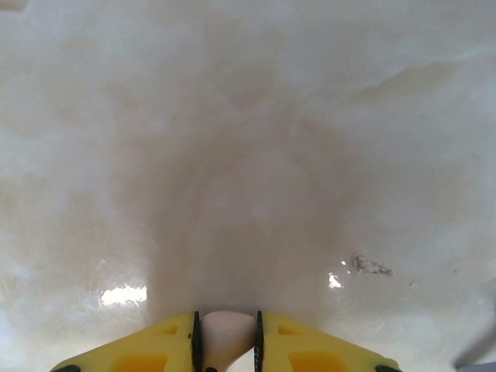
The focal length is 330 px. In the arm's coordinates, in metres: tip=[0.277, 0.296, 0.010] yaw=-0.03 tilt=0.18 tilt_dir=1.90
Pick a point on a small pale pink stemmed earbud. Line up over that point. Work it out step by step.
Small pale pink stemmed earbud: pixel (224, 337)
Spot straight below the gripper: (229, 330)
Offset right in the image ≈ -0.001 m
Offset up in the image ≈ 0.002 m
Image right, in the arm's axes = (cos(yaw), sin(yaw)) = (cos(-0.03), sin(-0.03)) = (1.000, -0.030)
Image up, in the arm's axes = (-sin(yaw), cos(yaw)) = (0.030, 1.000)
Move = offset right × image right + offset up × image up = -0.001 × (1.000, -0.030) + 0.002 × (0.030, 1.000) = (-0.001, 0.002) m
Goal = tip + move = (0.277, 0.296) + (-0.001, 0.002) = (0.276, 0.298) m
Length of the move = √((-0.001)² + 0.002²) = 0.002 m
Already lined up (within 0.02 m)? 0.002 < 0.02, so yes
